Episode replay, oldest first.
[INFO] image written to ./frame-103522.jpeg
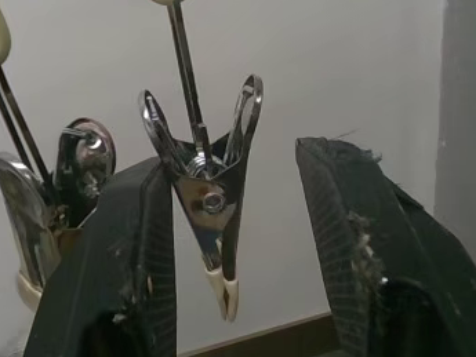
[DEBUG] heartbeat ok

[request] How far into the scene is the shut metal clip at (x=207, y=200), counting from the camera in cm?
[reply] About 12.2 centimetres
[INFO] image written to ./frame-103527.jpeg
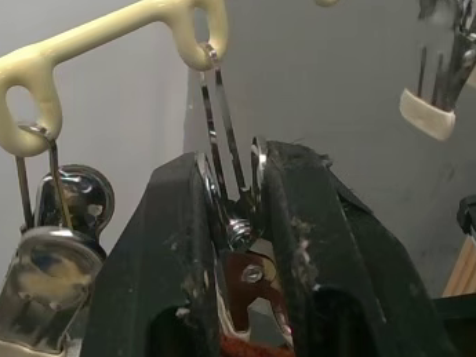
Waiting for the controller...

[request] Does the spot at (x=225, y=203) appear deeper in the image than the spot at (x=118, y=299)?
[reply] Yes
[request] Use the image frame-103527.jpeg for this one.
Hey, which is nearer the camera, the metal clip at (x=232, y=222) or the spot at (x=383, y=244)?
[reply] The spot at (x=383, y=244)
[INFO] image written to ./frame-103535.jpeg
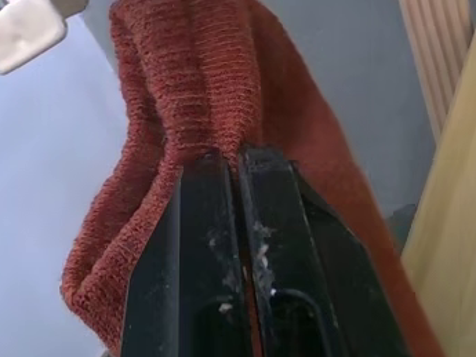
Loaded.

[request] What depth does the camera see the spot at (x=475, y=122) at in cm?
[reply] About 33.0 centimetres
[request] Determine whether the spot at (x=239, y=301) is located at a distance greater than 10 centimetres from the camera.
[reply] No
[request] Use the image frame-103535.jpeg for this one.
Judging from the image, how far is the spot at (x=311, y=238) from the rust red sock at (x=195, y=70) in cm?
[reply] About 5.6 centimetres
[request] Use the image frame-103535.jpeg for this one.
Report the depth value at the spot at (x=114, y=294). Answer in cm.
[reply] About 10.6 centimetres
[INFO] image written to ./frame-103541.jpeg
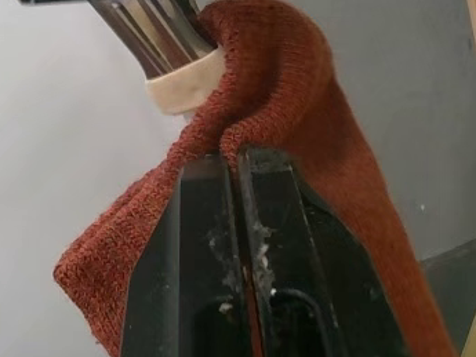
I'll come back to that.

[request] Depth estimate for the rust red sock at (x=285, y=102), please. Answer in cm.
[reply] About 11.3 centimetres
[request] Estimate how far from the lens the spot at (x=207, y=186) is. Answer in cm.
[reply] About 8.6 centimetres
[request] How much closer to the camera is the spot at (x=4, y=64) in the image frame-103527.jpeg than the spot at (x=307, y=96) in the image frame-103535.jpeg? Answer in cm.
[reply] 3.4 centimetres
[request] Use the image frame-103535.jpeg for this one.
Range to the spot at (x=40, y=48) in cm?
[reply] About 11.3 centimetres
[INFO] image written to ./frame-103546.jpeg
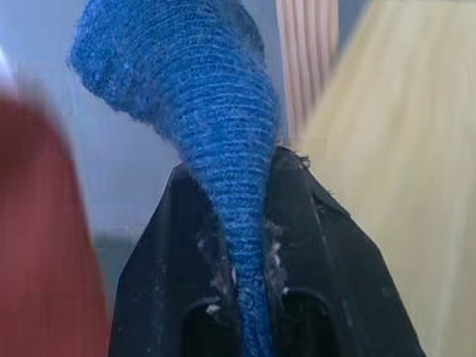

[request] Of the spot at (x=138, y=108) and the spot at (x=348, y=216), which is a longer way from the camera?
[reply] The spot at (x=138, y=108)
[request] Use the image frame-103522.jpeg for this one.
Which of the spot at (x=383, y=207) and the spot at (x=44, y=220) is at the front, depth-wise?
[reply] The spot at (x=383, y=207)
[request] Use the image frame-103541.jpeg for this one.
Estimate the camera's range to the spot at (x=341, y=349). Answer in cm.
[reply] About 6.4 centimetres
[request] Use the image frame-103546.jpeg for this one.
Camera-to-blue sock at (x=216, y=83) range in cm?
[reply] About 8.5 centimetres
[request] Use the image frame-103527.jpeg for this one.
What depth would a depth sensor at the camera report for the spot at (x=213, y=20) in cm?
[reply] About 12.6 centimetres
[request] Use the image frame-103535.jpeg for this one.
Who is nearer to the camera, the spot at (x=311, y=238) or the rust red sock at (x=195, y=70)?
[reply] The spot at (x=311, y=238)
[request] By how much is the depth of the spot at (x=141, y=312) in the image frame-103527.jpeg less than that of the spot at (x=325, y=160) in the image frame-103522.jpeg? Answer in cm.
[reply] 2.4 centimetres
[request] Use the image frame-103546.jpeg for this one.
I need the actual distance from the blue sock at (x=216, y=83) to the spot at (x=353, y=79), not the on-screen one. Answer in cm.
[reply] About 33.2 centimetres
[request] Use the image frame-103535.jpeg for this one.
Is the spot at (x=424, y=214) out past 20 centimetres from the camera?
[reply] Yes
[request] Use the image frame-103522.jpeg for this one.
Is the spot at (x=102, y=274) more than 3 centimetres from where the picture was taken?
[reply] Yes
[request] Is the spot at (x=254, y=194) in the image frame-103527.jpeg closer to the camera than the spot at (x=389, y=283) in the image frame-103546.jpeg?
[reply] No
